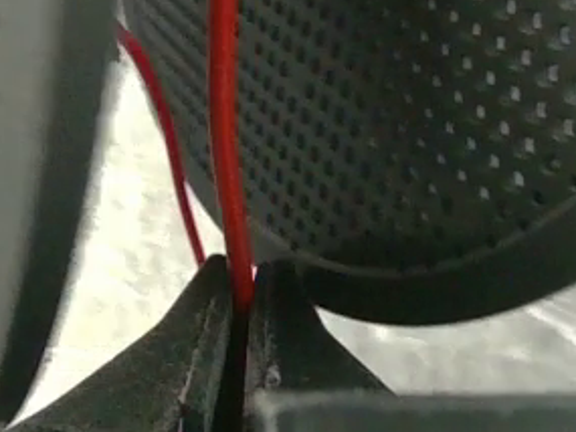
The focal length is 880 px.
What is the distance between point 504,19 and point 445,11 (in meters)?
0.010

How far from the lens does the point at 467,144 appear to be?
0.110m

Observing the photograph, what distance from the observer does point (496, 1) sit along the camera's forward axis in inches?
4.05

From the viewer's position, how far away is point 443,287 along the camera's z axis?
0.116m

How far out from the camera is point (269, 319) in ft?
0.363

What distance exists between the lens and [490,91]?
0.345 ft

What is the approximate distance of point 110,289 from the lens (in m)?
0.457

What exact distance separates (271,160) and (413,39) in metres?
0.040

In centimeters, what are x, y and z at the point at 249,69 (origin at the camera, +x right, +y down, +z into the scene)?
(-0.7, -2.6, 15.2)

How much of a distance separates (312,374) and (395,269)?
0.035m

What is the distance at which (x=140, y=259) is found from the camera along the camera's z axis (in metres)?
0.467

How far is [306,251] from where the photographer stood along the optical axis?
0.143m

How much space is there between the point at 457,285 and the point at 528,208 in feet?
0.055

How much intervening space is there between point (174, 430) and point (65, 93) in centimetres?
3.4

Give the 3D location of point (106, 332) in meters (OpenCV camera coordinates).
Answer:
(-0.092, 0.058, 0.448)

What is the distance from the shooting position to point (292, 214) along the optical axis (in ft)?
0.480

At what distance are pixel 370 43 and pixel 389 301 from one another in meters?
0.037

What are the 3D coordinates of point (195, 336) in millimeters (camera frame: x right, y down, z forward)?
(-11, 14, 105)
